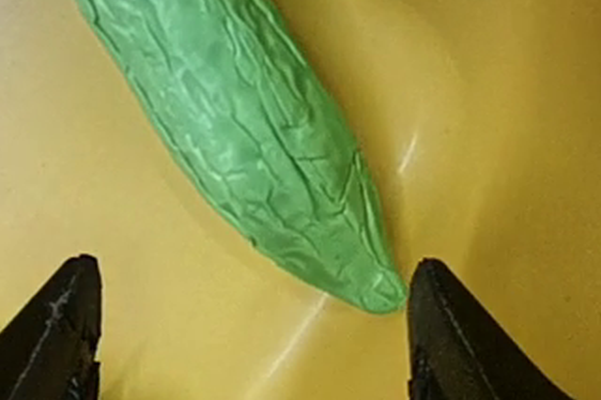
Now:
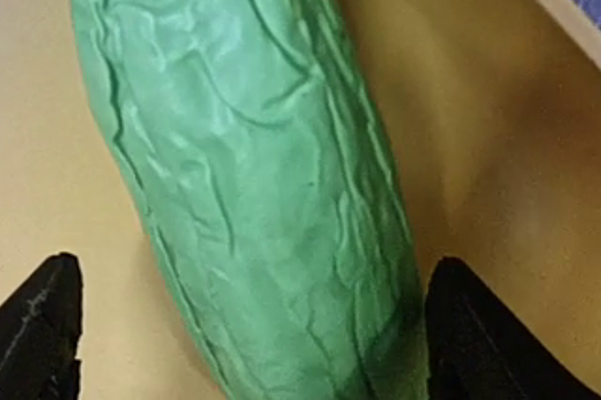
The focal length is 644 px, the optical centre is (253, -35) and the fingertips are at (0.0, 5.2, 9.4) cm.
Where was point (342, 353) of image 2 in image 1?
[267, 139]
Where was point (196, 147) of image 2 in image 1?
[133, 6]
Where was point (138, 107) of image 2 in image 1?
out of view
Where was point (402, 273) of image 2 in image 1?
[300, 81]
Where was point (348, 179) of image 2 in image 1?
[228, 8]
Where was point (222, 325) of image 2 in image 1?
[184, 131]
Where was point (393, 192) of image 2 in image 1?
[277, 27]
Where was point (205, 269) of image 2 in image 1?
[162, 90]
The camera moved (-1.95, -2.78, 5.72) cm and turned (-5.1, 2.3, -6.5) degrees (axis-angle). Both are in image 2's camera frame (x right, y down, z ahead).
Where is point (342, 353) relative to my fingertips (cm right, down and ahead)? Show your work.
Same point in image 1: (267, 139)
Lens distortion: too large to triangulate
Depth ≈ 7.9 cm
Right of the camera ≈ 1.3 cm
Down from the camera ≈ 5.5 cm
From the fingertips = (right, down, depth) − fingertips = (1.3, 5.5, 7.9) − (0.0, 5.2, 9.4) = (1.3, 0.3, -1.5) cm
Between the fingers? yes
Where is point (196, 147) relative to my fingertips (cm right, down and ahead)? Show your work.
Same point in image 1: (133, 6)
Lens distortion: small
Without the rotation = (133, 6) rotated by (5.1, -2.3, 6.5) degrees = (106, -67)
Parallax in y = -67 − 147 = -214 px
Pixels from centre = -67 − (-35) = -32 px
Depth = (focal length × move down − pixels from centre × move ahead) / parallax = (644 × (-2.78) − (-32) × 5.72) / (-214) = (-1790.32 − (-183.04)) / (-214) = -1607.28 / (-214) = 7.5 cm
Right of the camera = (x − centre x) × depth / focal length = (196 − 253) × 7.5 / 644 = -0.7 cm
Down from the camera = (y − centre y) × depth / focal length = (147 − (-35)) × 7.5 / 644 = 2.1 cm
From the fingertips = (right, down, depth) − fingertips = (-0.7, 2.1, 7.5) − (0.0, 5.2, 9.4) = (-0.7, -3.1, -1.9) cm
Between the fingers? no
